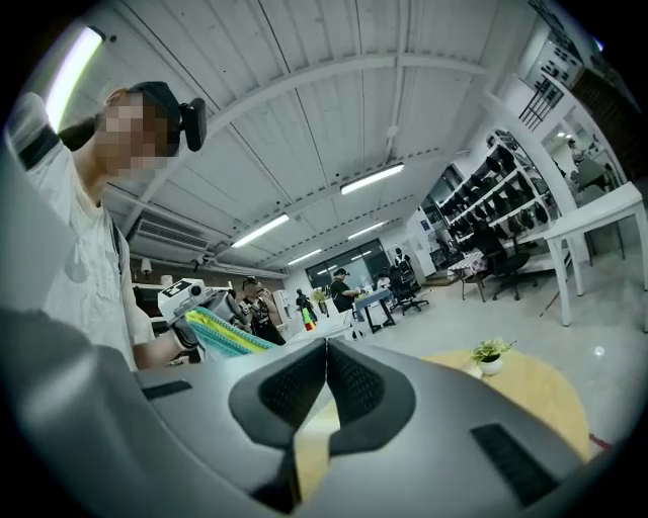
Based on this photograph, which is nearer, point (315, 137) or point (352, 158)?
point (315, 137)

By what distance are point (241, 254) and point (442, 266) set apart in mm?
6177

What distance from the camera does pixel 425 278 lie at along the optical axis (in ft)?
14.848

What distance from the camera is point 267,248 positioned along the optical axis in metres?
4.185

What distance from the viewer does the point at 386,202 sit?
411.1 cm

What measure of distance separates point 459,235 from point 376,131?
101.55 inches

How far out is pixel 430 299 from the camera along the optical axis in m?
3.228

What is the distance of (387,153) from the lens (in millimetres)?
2035

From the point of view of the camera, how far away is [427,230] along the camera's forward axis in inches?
176.60

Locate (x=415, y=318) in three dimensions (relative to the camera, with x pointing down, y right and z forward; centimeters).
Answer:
(107.1, 174.2, 269.4)

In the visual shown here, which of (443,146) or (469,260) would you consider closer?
(469,260)

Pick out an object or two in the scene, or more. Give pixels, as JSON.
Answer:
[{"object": "striped pouch", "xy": [228, 333]}]

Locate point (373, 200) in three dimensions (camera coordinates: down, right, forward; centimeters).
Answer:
(-167.7, 120.3, 377.8)

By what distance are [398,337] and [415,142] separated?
3498 mm

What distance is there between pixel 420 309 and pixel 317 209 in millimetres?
3147

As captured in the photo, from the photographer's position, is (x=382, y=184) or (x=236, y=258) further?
(x=236, y=258)

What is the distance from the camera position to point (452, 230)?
270.1 cm

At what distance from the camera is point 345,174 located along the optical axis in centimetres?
254.0
